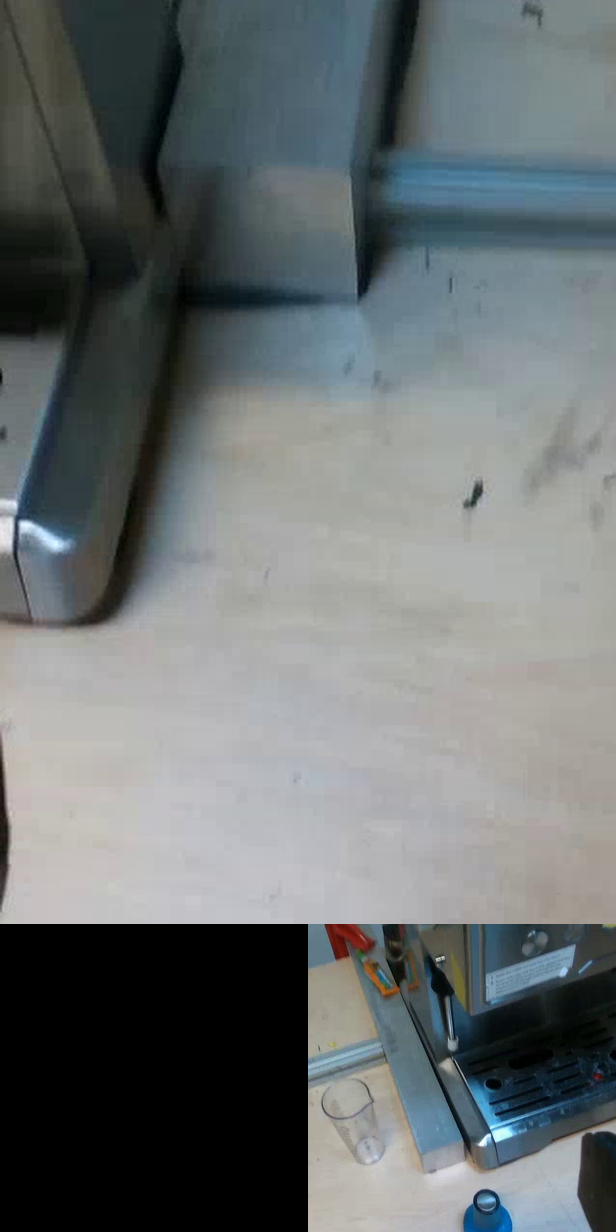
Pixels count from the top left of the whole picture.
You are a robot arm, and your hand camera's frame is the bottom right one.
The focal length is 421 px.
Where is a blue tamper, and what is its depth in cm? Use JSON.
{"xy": [486, 1214], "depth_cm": 39.4}
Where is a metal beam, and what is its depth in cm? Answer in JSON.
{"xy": [411, 1086], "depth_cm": 52.0}
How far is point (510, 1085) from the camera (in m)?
0.49
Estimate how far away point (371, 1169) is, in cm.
51.7
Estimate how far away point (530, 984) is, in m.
0.32
